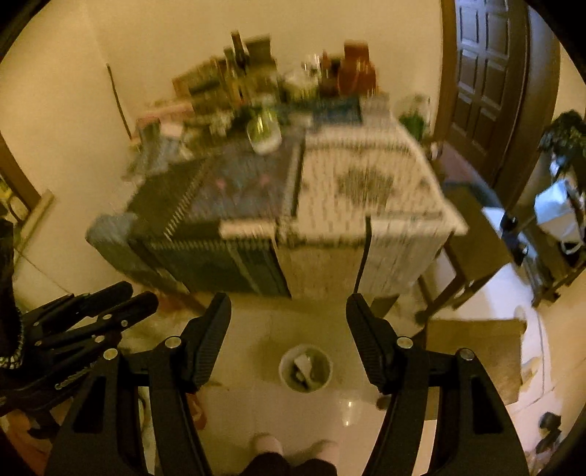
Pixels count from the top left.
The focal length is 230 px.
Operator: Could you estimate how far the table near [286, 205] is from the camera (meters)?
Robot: 0.328
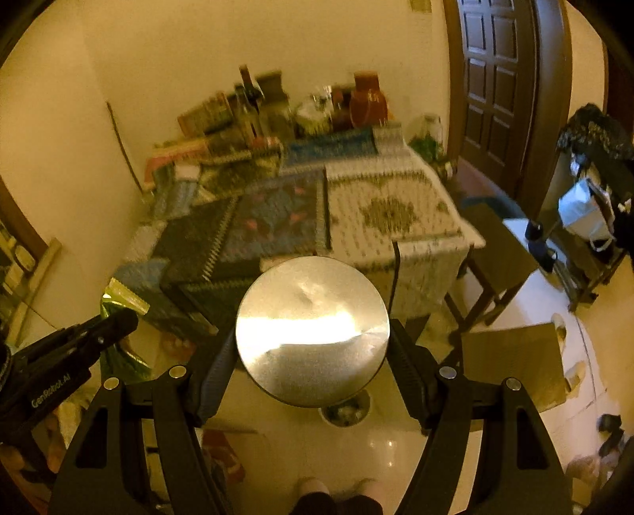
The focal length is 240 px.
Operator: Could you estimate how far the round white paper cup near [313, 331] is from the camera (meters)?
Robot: 0.096
